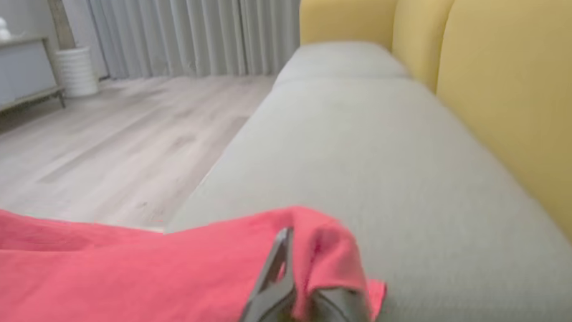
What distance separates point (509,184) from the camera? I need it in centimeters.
53.3 centimeters
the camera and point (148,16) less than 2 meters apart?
no
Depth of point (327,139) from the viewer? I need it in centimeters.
70.5 centimeters
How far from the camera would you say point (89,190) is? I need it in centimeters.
141.5 centimeters
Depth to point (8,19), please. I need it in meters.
2.623 meters
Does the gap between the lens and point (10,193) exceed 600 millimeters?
yes
